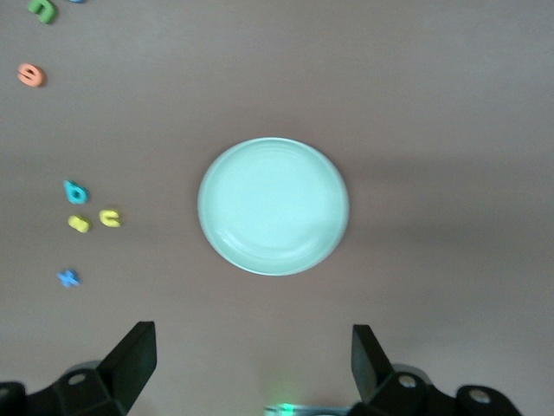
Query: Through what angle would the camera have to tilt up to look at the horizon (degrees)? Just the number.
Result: 70
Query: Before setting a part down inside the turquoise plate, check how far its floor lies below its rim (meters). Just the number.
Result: 0.018
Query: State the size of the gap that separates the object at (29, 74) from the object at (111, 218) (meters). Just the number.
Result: 0.178
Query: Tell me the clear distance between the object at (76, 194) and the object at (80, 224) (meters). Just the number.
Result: 0.020
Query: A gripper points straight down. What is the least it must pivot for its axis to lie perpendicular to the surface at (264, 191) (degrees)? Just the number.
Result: 2
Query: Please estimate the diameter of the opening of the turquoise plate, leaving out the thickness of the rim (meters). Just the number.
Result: 0.192
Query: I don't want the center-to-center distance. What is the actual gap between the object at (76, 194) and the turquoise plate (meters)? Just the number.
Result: 0.166
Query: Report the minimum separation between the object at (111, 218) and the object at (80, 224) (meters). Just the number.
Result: 0.019
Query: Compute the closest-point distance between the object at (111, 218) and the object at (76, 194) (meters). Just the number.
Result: 0.023
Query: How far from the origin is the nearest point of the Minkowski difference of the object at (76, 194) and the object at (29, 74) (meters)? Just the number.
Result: 0.126
